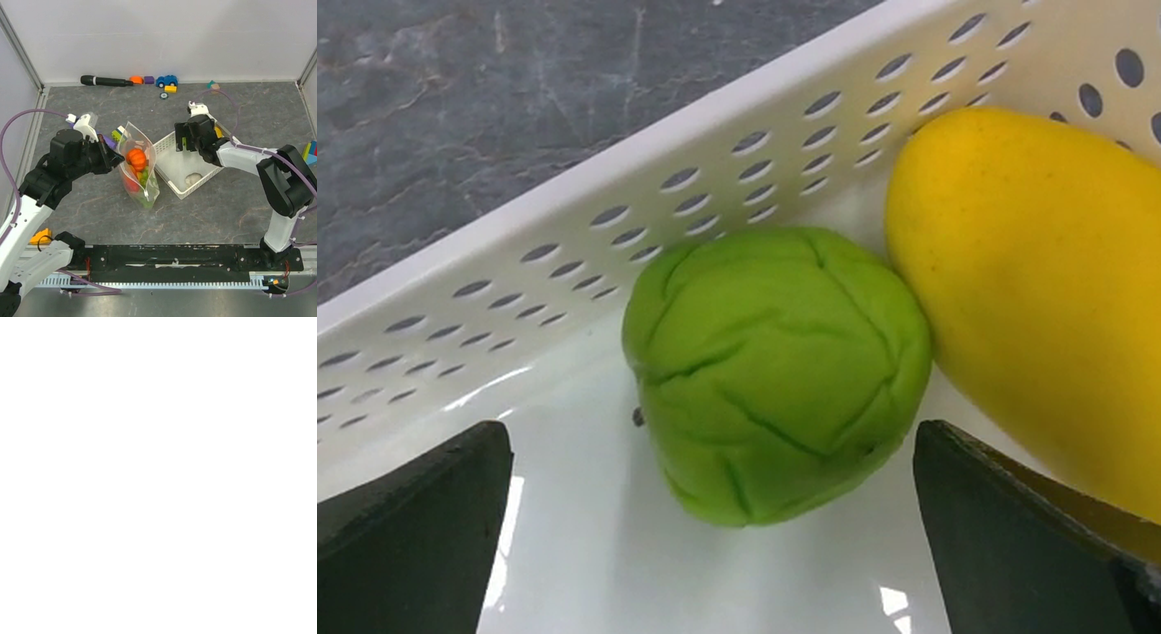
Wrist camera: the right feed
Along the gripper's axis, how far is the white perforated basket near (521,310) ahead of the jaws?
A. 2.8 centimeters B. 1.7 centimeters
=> A.
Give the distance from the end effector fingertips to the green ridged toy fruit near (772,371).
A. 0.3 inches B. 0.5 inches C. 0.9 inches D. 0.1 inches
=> C.
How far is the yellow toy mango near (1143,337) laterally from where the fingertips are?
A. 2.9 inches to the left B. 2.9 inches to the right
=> B.
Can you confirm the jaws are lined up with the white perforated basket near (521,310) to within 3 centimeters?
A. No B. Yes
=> A.
